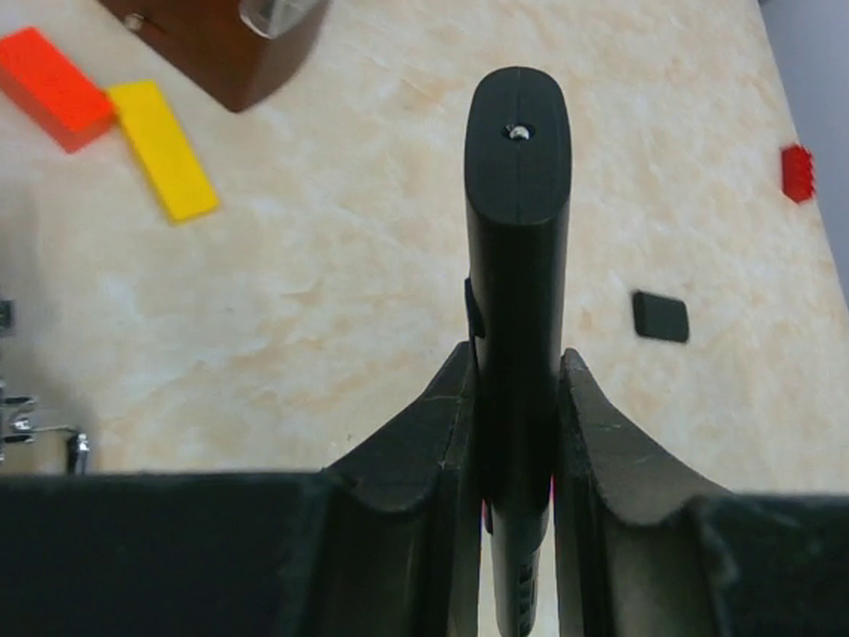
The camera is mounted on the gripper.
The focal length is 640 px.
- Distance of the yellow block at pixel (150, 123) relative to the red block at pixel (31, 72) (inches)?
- 2.1 inches
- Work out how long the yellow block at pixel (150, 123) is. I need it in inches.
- 2.9 inches
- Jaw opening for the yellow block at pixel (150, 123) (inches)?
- 1.0 inches
